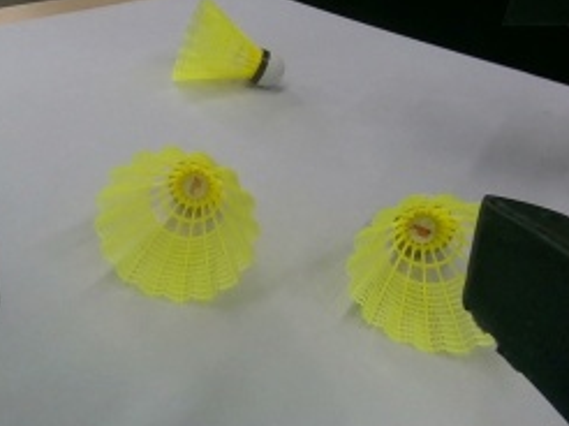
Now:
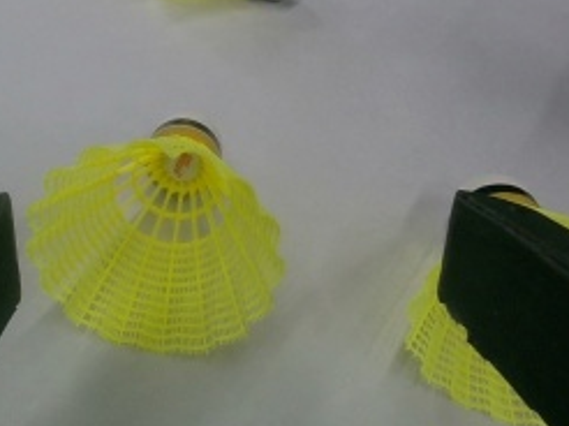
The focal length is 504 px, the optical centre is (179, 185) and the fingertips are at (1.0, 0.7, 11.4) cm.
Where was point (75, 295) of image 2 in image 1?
[122, 264]
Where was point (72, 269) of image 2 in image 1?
[123, 246]
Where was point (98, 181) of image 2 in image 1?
[138, 188]
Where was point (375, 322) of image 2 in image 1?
[334, 290]
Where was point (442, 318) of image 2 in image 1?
[381, 285]
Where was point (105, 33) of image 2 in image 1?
[137, 110]
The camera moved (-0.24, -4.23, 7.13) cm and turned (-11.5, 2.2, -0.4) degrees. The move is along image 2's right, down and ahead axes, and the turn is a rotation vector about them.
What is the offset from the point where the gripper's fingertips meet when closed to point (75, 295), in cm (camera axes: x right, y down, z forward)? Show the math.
Same point in image 1: (122, 264)
Lens distortion: small
Corrected for the turn = (122, 264) rotated by (11.5, -2.2, 0.4) degrees = (103, 162)
Disparity in y = 162 - 295 = -133 px
Pixels from centre = 162 - 185 = -23 px
Depth = (focal length * move down - pixels from centre * move ahead) / disparity = (504 * (-4.23) - (-23) * 7.13) / (-133) = (-2131.92 - (-163.99)) / (-133) = -1967.93 / (-133) = 14.8 cm
Right of the camera = (x - centre x) * depth / focal length = (75 - 179) * 14.8 / 504 = -3.1 cm
Down from the camera = (y - centre y) * depth / focal length = (295 - 185) * 14.8 / 504 = 3.2 cm
Offset = (right, down, depth) - fingertips = (-3.1, 3.2, 14.8) - (1.0, 0.7, 11.4) = (-4.1, 2.5, 3.4) cm
Between the fingers? no
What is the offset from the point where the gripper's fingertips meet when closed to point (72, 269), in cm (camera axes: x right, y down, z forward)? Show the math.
Same point in image 1: (123, 246)
Lens distortion: small
Corrected for the turn = (123, 246) rotated by (11.5, -2.2, 0.4) degrees = (103, 144)
Disparity in y = 144 - 269 = -125 px
Pixels from centre = 144 - 185 = -41 px
Depth = (focal length * move down - pixels from centre * move ahead) / disparity = (504 * (-4.23) - (-41) * 7.13) / (-125) = (-2131.92 - (-292.33)) / (-125) = -1839.59 / (-125) = 14.7 cm
Right of the camera = (x - centre x) * depth / focal length = (72 - 179) * 14.7 / 504 = -3.1 cm
Down from the camera = (y - centre y) * depth / focal length = (269 - 185) * 14.7 / 504 = 2.4 cm
Offset = (right, down, depth) - fingertips = (-3.1, 2.4, 14.7) - (1.0, 0.7, 11.4) = (-4.1, 1.7, 3.3) cm
Between the fingers? no
